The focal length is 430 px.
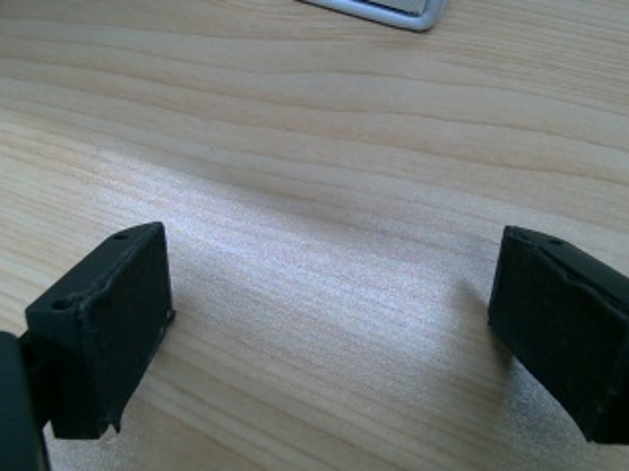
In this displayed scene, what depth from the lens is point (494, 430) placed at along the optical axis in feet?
0.31

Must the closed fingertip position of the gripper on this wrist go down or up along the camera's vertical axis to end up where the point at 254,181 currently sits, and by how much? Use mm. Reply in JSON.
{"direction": "up", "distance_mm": 22}

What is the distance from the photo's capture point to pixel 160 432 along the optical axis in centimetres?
9.0

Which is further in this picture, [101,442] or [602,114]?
[602,114]

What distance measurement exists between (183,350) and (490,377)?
0.07 m

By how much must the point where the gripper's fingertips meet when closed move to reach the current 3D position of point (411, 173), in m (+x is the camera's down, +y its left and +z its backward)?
(-0.024, -0.024, -0.011)

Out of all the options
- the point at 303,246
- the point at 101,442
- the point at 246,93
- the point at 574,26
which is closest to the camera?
the point at 101,442

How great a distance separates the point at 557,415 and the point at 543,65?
0.369 ft

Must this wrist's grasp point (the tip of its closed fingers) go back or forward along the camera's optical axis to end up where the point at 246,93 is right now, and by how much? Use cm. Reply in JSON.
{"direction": "forward", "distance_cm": 2.3}

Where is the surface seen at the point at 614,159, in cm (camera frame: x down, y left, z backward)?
(-2.2, -8.9, -13.0)

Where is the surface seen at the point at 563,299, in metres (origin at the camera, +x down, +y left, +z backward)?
(0.011, -0.041, -0.072)

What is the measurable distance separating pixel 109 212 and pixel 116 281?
54mm

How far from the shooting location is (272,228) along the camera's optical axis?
0.373ft

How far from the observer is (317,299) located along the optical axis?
0.345ft

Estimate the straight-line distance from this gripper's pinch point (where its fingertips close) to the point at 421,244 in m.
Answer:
0.02

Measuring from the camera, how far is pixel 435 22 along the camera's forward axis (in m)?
0.15

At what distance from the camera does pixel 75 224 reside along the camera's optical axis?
0.365 feet

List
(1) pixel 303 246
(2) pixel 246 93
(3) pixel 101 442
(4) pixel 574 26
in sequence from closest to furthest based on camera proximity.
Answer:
1. (3) pixel 101 442
2. (1) pixel 303 246
3. (2) pixel 246 93
4. (4) pixel 574 26

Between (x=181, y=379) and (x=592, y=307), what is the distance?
0.08 metres

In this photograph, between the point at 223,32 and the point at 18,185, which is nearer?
the point at 18,185

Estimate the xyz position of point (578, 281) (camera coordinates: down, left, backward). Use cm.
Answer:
(0.7, -4.2, -7.0)

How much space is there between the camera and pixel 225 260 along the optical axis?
109 millimetres

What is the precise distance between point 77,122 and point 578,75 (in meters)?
0.16

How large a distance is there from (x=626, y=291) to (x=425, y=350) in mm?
45

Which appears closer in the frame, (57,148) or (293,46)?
(57,148)

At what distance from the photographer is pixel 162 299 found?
8.5cm

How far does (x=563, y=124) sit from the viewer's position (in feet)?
0.44
